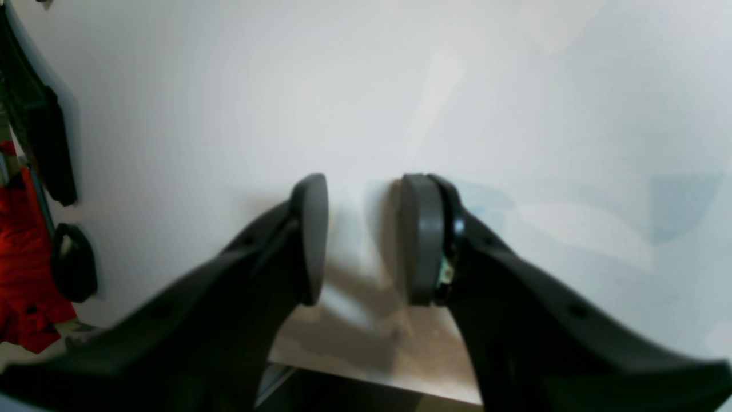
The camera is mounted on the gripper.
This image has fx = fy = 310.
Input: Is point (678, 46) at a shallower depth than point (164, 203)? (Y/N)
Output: Y.
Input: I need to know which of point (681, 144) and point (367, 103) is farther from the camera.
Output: Point (367, 103).
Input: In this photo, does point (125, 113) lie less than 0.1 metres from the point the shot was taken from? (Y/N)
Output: N.
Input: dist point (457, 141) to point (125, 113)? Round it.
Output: 0.22 metres.
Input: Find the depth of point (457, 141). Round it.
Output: 0.12 metres.
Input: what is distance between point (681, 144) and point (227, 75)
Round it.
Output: 0.19 metres.
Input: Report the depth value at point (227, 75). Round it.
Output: 0.16 metres.
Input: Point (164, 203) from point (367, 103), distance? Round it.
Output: 0.17 metres.
